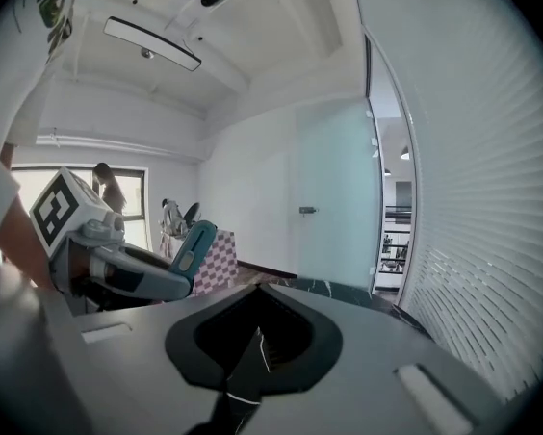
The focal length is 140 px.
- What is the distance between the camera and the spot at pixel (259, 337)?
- The depth at the spot at pixel (259, 337) is 1.1ft.
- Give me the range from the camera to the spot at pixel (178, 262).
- The depth at the spot at pixel (178, 262) is 0.4ft.
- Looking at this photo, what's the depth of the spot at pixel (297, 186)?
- The range from the camera to the spot at pixel (297, 186) is 5.8ft.
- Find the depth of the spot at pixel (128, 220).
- The range from the camera to the spot at pixel (128, 220) is 6.5ft.
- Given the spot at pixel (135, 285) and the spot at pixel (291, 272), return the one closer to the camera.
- Between the spot at pixel (135, 285) and the spot at pixel (291, 272), the one closer to the camera is the spot at pixel (135, 285).
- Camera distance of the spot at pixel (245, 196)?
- The image puts the spot at pixel (245, 196) at a depth of 7.2ft.
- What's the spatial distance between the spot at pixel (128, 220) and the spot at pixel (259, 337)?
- The estimated distance from the spot at pixel (259, 337) to the spot at pixel (128, 220) is 10.2ft.
